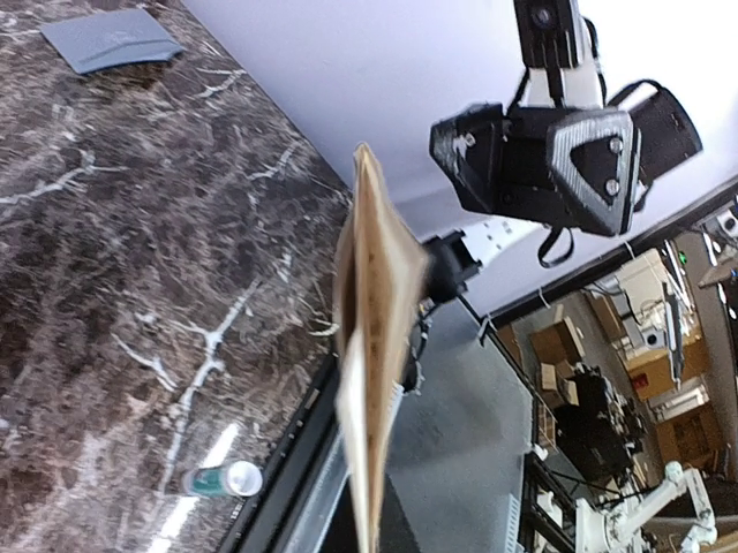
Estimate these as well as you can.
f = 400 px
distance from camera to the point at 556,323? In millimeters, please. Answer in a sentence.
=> The depth is 3340 mm.
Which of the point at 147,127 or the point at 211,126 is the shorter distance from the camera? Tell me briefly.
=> the point at 147,127
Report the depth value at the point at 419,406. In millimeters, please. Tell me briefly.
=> 543 mm.
